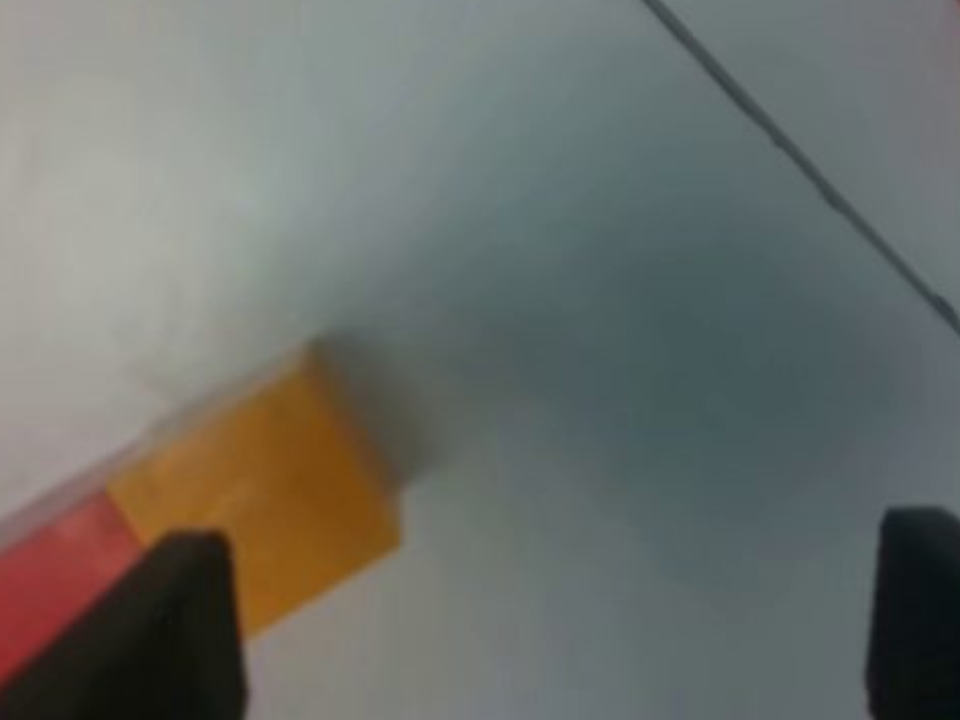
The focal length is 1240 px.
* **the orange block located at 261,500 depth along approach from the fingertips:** 98 millimetres
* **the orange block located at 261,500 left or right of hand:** left
